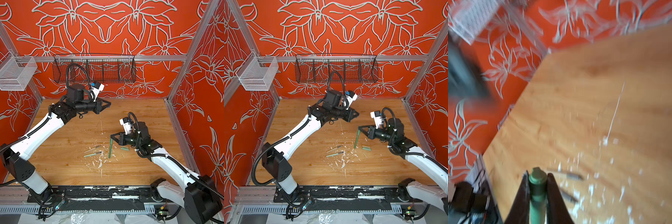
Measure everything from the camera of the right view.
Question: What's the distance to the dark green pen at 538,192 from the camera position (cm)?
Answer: 8.4 cm

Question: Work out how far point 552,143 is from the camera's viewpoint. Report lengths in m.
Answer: 0.421 m

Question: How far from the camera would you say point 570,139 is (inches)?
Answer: 15.4 in

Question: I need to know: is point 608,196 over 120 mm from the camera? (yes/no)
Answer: Yes

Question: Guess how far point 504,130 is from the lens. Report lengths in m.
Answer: 0.644 m

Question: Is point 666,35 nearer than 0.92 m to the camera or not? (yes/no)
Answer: Yes

